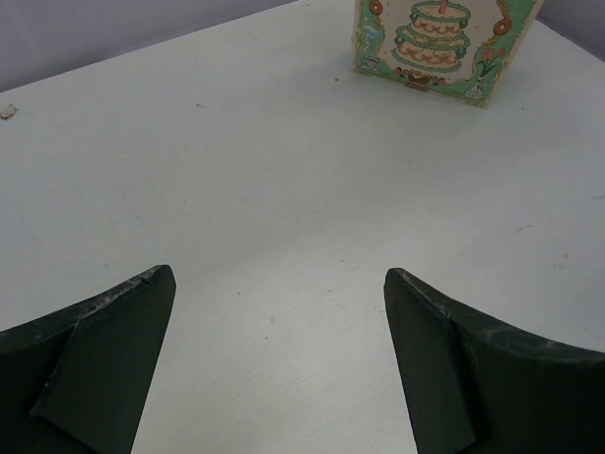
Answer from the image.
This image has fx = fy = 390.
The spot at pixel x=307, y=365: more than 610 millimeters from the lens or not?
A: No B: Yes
A

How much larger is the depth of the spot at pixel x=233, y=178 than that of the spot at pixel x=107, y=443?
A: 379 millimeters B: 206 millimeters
A

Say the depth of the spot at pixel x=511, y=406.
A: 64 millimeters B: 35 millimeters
A

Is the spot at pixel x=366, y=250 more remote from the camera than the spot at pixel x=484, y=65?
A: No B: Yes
A

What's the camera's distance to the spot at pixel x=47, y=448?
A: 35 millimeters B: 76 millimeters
B

